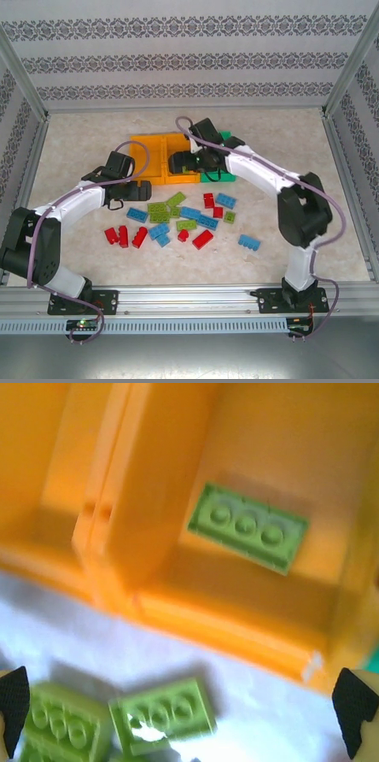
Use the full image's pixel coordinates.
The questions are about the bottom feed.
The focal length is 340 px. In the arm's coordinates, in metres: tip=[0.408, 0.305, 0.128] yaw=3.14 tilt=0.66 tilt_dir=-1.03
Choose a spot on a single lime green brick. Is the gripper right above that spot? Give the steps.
Single lime green brick: at (246, 527)
Spot straight below the gripper: (238, 647)
Gap right in the picture ~ 0.001 m
Gap up in the picture ~ 0.065 m
Picture right, in the arm's axes = (cos(yaw), sin(yaw)) = (cos(3.14), sin(3.14)) = (-1.000, 0.002)
Picture up, in the arm's axes = (-sin(yaw), cos(yaw)) = (-0.002, -1.000)
Move = gap right * picture right + gap up * picture up = 0.001 * (-1.000, 0.002) + 0.065 * (-0.002, -1.000) = (-0.001, -0.065) m
New position = tip + move = (0.408, 0.305) + (-0.001, -0.065) = (0.407, 0.240) m
Length of the move = sqrt((-0.001)**2 + (-0.065)**2) = 0.065 m
Lined up (within 0.02 m)? 0.065 >= 0.02, so no
